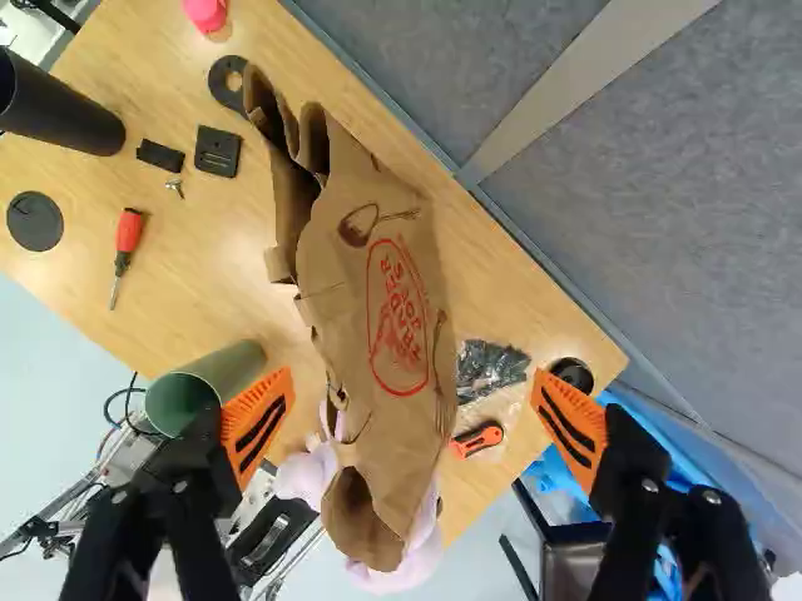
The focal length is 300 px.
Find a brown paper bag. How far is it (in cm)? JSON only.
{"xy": [364, 266], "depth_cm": 28.8}
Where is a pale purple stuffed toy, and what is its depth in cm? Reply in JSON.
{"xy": [305, 476], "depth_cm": 44.5}
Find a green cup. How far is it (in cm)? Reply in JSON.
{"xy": [221, 369], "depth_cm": 38.8}
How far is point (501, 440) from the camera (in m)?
0.586
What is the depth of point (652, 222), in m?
0.313
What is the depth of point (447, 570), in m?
1.496
